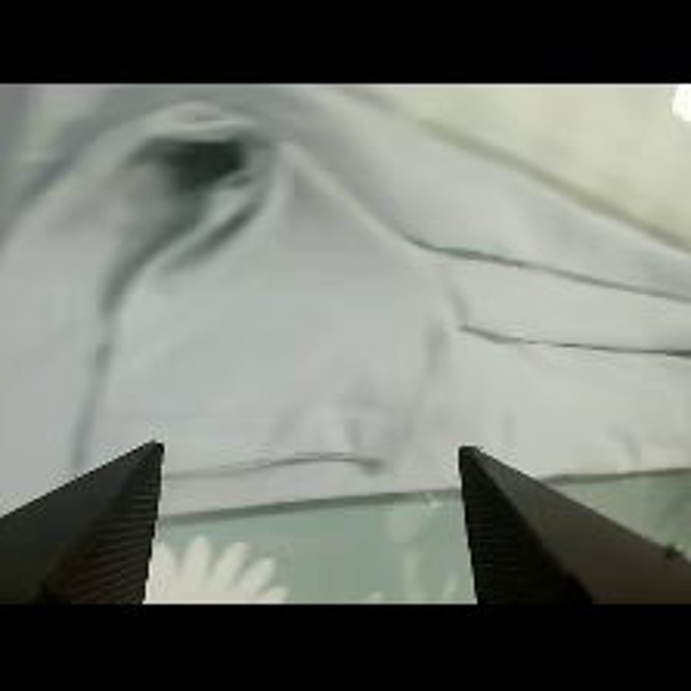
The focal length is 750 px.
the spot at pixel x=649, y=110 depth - 486 mm.
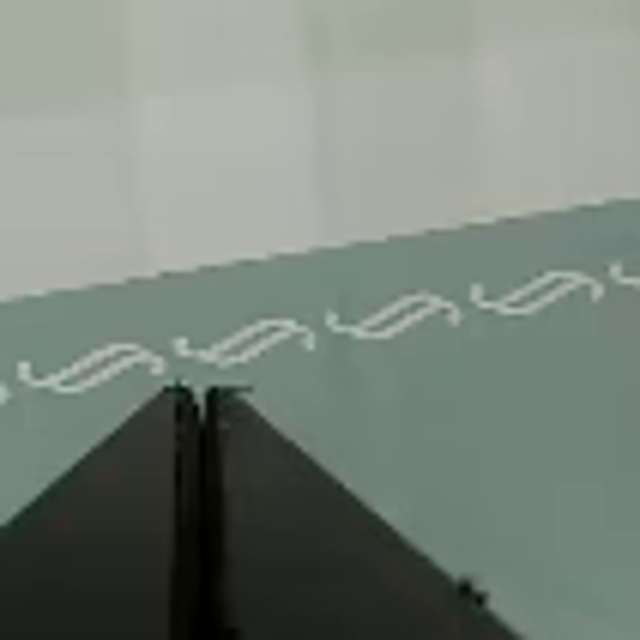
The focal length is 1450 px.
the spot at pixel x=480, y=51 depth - 325 mm.
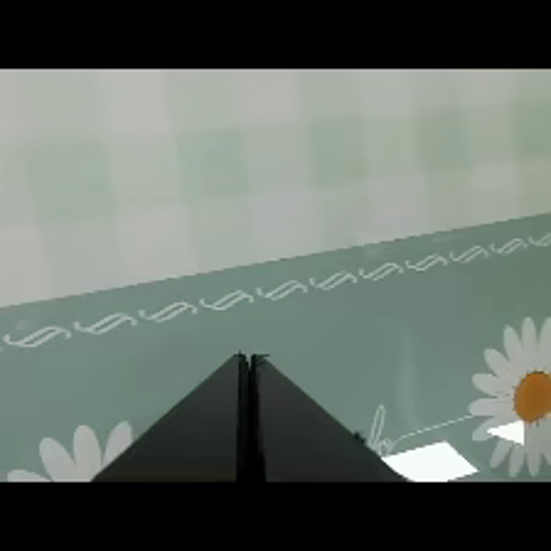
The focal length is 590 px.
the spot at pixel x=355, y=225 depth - 367 mm.
